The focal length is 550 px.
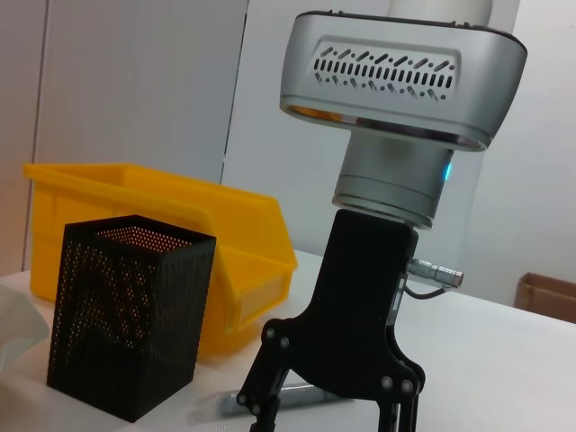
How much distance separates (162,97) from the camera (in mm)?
741

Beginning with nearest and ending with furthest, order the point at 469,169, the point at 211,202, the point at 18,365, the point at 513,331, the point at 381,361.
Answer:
the point at 381,361
the point at 18,365
the point at 211,202
the point at 513,331
the point at 469,169

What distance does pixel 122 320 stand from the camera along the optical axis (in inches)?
13.21

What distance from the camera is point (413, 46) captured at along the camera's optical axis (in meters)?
0.202

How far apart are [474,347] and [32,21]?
0.548 metres

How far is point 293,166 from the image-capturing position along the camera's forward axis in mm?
912

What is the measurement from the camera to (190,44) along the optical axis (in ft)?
2.538

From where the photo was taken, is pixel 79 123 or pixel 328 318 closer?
pixel 328 318

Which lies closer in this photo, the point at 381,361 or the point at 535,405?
the point at 381,361

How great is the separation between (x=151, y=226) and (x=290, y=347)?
0.192 metres

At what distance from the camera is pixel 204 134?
87.0 centimetres

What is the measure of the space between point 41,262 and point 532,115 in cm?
248.6

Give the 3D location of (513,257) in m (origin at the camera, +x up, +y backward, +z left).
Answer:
(-0.189, -2.639, -1.103)

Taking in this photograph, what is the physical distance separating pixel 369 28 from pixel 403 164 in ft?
0.185

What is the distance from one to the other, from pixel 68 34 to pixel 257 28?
1.314 ft

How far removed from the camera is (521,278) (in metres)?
2.618

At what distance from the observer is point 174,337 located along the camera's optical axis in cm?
36.3

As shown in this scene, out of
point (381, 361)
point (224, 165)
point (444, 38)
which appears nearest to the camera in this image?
point (444, 38)

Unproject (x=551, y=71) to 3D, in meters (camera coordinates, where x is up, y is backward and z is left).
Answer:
(0.652, -2.453, -1.191)

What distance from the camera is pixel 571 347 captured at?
643 mm

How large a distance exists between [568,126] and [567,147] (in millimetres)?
93

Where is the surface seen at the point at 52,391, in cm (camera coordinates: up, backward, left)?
(-11.3, -35.9, 14.9)

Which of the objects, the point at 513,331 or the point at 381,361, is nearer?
the point at 381,361
